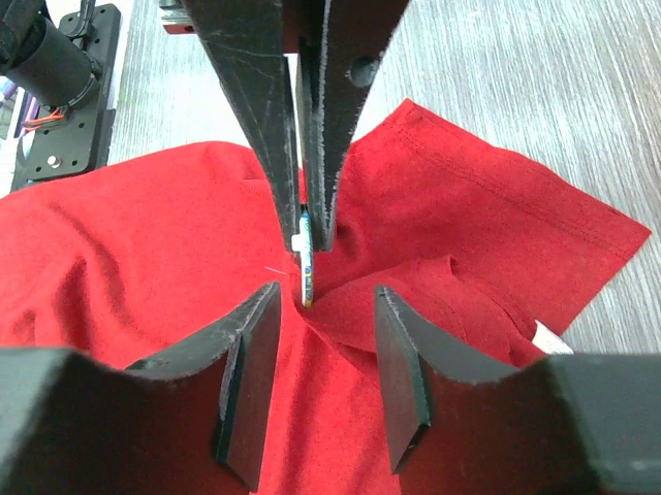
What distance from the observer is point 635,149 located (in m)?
0.264

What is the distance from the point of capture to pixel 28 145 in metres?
0.389

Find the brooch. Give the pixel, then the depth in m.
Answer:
[307, 272], 0.149 m

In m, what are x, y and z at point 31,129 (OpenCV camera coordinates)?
(-0.295, -0.115, 0.392)

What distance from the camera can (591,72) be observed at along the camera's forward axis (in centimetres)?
28.6

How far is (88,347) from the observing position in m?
0.303

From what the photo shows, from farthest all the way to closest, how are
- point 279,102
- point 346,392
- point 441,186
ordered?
point 441,186, point 346,392, point 279,102

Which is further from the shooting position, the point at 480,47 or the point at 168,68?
the point at 168,68

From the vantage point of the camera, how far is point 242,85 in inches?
4.21

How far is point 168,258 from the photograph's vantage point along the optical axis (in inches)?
12.49

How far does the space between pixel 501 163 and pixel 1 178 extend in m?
0.452

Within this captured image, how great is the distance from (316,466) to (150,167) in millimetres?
272

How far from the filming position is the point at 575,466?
0.033 metres

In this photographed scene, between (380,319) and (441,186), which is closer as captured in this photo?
(380,319)

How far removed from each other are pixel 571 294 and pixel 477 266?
0.057 m

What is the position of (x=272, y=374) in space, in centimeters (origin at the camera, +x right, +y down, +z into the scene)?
(-2.0, 4.3, 13.6)

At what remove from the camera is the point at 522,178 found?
0.272 meters

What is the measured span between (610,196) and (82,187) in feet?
1.360
